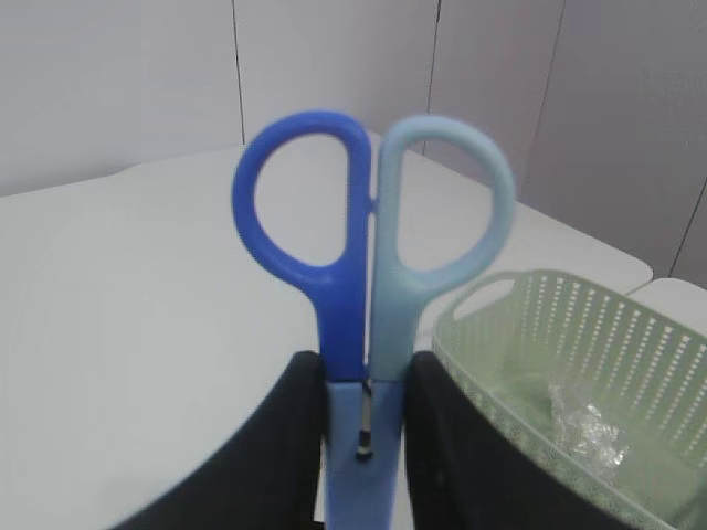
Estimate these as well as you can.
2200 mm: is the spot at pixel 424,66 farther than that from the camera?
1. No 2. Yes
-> 1
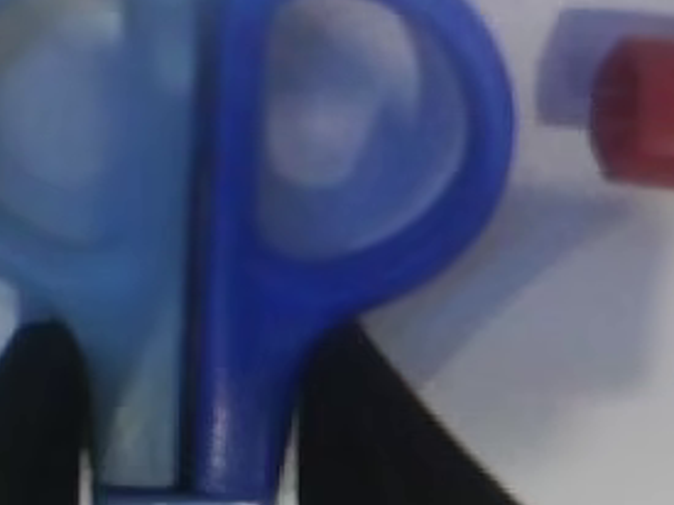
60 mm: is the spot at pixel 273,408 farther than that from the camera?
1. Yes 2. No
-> 1
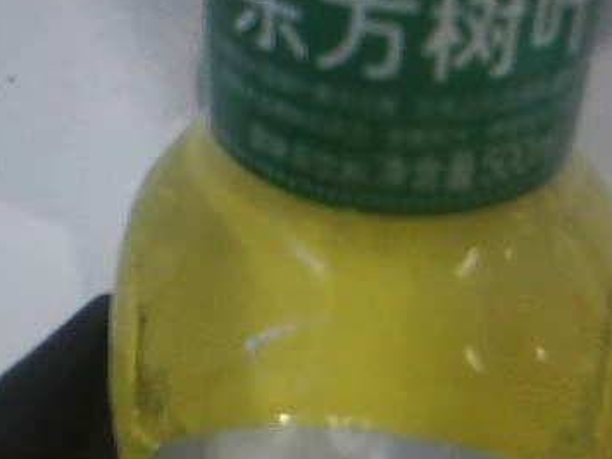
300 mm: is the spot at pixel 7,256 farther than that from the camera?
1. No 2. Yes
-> 1
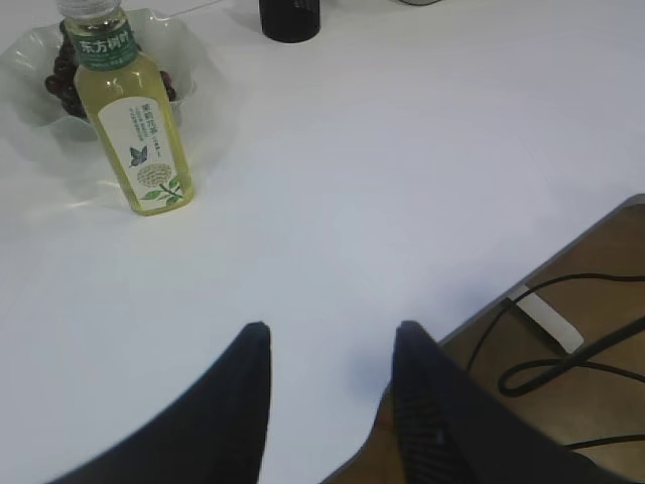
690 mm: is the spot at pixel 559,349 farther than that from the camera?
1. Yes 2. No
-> 1
